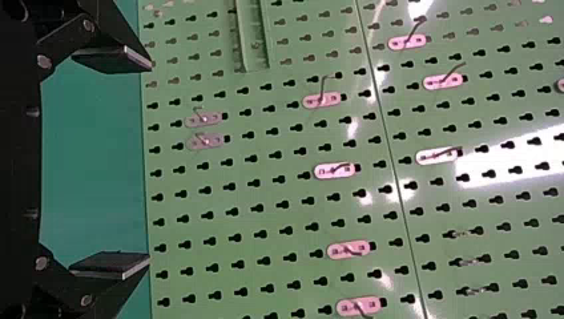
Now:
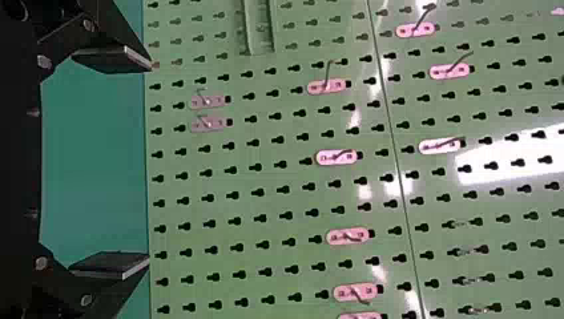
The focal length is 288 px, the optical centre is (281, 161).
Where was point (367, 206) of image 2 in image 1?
[367, 219]
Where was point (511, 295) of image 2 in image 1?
[516, 305]
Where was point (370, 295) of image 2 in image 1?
[373, 309]
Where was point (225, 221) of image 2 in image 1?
[225, 238]
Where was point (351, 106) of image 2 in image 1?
[347, 120]
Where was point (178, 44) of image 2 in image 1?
[175, 63]
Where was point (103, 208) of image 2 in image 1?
[102, 230]
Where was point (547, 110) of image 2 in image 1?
[541, 117]
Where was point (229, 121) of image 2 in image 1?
[226, 138]
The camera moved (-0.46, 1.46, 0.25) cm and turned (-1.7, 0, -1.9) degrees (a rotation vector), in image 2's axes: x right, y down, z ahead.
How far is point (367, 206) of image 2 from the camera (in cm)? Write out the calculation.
In image 1: (367, 219)
Lens distortion: small
Without the rotation = (367, 219) rotated by (1.7, 0, 1.9) degrees = (365, 213)
Disparity in y = 213 - 206 = 7 px, too small to triangulate
Depth by eye ~ 64.1 cm
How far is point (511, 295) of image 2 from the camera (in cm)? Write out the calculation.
In image 1: (516, 305)
Lens distortion: small
Without the rotation = (516, 305) rotated by (1.7, 0, 1.9) degrees = (508, 302)
Disparity in y = 302 - 295 = 7 px, too small to triangulate
Depth by eye ~ 58.0 cm
